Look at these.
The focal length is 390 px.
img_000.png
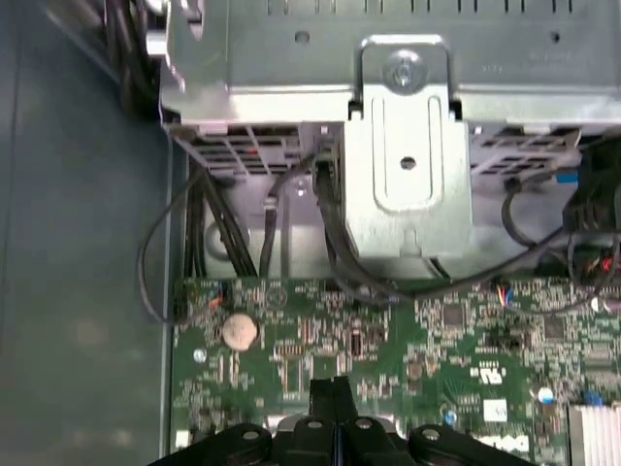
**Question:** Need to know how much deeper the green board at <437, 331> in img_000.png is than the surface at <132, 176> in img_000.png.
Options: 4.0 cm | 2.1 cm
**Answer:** 4.0 cm

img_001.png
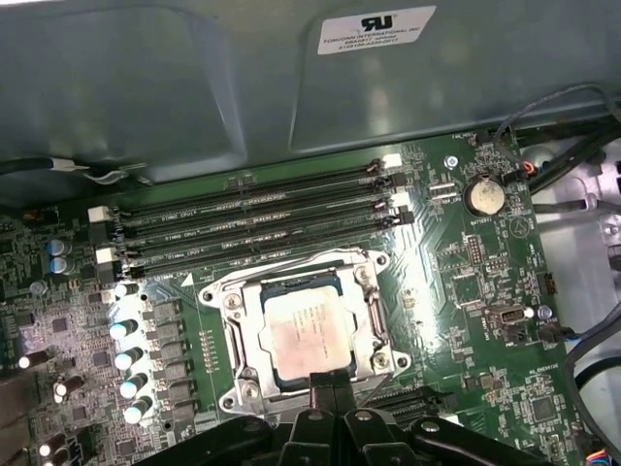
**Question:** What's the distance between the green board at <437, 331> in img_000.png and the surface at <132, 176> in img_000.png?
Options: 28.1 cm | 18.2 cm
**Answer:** 18.2 cm

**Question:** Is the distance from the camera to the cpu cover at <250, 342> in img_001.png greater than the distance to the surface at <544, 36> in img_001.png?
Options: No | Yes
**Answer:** Yes

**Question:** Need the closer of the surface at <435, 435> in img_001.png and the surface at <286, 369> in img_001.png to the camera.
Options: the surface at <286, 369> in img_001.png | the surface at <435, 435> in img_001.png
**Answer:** the surface at <435, 435> in img_001.png

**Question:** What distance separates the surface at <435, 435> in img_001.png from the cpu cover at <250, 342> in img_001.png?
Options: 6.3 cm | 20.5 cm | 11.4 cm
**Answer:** 11.4 cm

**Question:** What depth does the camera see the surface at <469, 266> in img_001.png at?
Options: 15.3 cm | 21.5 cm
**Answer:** 21.5 cm

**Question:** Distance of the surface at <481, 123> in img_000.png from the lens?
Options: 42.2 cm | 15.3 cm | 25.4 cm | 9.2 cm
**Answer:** 15.3 cm

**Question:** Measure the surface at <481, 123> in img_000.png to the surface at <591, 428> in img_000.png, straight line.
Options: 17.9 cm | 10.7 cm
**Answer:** 17.9 cm

